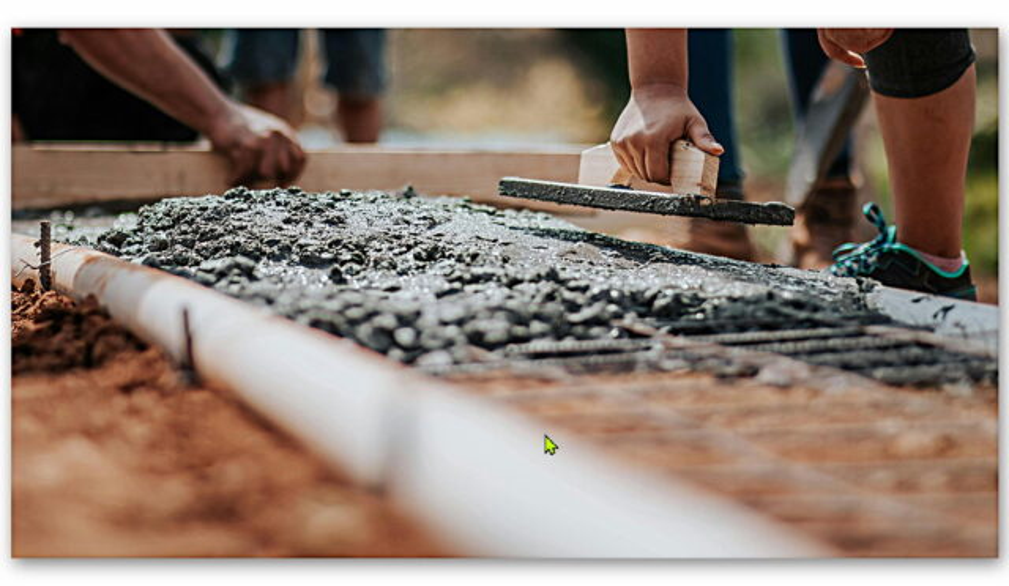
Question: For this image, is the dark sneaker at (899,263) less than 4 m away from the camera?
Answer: Yes.

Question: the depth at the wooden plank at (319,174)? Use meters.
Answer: 2.70 m.

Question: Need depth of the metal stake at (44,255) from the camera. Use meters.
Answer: 2.00 m.

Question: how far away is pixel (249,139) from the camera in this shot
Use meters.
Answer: 2.66 m.

